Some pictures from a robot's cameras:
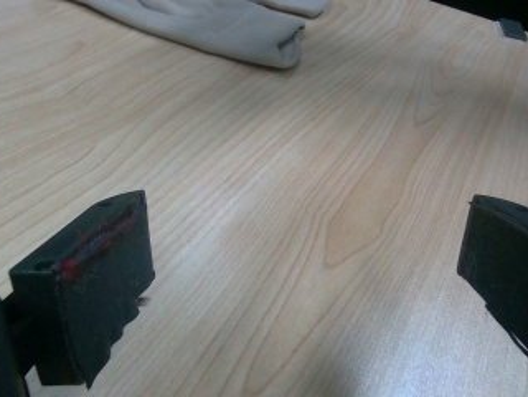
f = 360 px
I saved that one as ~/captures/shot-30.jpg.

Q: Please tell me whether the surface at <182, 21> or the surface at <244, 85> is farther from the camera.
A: The surface at <182, 21>
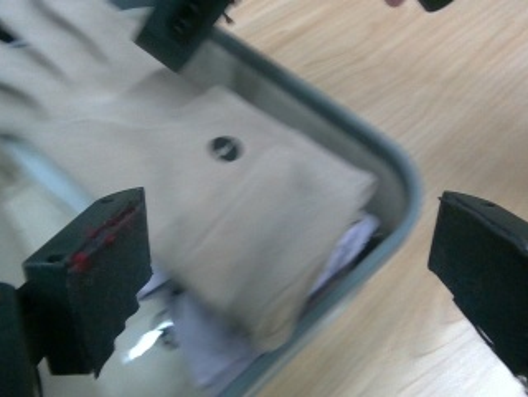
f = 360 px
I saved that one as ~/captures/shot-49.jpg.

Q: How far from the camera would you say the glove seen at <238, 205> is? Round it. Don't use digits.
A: Fifteen centimetres
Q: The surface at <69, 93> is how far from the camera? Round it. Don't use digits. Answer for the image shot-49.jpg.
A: Nineteen centimetres
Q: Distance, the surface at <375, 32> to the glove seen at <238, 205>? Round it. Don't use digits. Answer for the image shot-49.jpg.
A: Thirty centimetres
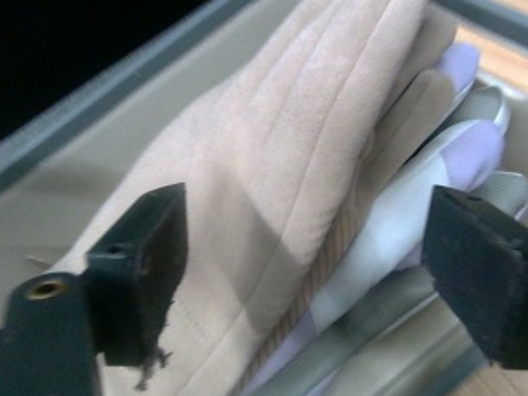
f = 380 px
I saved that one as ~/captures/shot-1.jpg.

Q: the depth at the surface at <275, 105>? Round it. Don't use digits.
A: Ten centimetres
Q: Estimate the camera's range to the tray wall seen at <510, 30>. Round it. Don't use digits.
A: Fifteen centimetres
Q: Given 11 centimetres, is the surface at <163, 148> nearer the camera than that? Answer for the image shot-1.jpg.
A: No
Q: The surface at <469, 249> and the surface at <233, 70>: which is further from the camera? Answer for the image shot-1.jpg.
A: The surface at <233, 70>
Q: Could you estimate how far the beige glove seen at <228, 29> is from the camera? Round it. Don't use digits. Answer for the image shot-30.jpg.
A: Twenty-nine centimetres
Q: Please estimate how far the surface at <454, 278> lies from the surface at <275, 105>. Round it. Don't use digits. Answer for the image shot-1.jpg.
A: Six centimetres
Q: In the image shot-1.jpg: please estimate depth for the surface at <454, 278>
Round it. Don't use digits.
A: Eight centimetres
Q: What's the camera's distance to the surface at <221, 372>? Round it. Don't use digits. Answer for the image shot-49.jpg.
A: Fourteen centimetres
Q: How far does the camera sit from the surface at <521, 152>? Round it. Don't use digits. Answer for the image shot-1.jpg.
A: Eighteen centimetres
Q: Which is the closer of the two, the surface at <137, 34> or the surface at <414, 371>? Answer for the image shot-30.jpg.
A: The surface at <414, 371>
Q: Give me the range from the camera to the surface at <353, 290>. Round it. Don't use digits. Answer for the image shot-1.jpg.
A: Thirteen centimetres
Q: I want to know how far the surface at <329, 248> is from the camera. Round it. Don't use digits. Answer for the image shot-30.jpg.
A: Sixteen centimetres
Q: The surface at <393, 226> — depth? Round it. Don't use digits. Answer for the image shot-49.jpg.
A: Sixteen centimetres
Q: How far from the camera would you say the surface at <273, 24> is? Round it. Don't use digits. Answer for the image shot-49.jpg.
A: Thirty-eight centimetres
